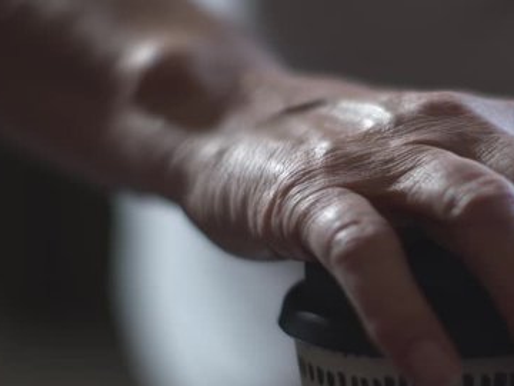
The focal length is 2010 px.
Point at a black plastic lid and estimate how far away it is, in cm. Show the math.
Position in the image: (437, 286)
Edges: (283, 306), (494, 306)
Span in pixels = 494 - 283 = 211 px
True span ~ 6.3 cm
Depth = focal length * true span / span in pixels = 2010 * 6.3 / 211 = 60.0 cm
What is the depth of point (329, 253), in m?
0.600
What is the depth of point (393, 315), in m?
0.576
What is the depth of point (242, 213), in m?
0.686
